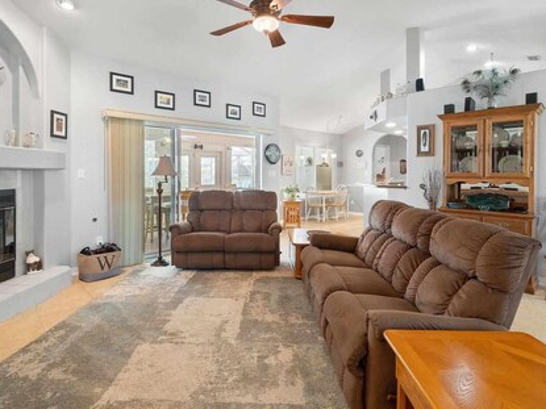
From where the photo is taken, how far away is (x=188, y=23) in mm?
3811

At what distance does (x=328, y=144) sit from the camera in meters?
10.2

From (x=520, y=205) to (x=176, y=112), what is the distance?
4.63 m

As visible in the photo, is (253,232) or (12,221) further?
(253,232)

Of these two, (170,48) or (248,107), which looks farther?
(248,107)

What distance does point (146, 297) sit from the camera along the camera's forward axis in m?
3.40

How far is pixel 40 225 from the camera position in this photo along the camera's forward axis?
3627 mm

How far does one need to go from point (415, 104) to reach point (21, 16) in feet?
15.5

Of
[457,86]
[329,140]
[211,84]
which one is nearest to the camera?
[457,86]

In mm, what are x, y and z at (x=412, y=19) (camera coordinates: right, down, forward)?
(1822, -2440, 4201)

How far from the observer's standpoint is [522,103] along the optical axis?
3.79m

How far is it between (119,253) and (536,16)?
5833 millimetres

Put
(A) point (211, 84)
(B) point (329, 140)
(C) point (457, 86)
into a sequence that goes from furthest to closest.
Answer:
1. (B) point (329, 140)
2. (A) point (211, 84)
3. (C) point (457, 86)

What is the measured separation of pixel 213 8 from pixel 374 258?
319 centimetres

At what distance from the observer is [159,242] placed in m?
4.57

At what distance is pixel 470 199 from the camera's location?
4.00m

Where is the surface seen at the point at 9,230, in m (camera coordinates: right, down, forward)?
(-2.66, 0.25, 3.37)

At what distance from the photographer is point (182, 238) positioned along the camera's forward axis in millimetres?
4229

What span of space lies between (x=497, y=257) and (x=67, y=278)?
12.9 ft

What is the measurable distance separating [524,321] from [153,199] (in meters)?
4.68

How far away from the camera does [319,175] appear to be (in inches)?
393

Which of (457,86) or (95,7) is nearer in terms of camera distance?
(95,7)

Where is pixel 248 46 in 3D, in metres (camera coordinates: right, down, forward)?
(-0.36, -2.25, 4.55)
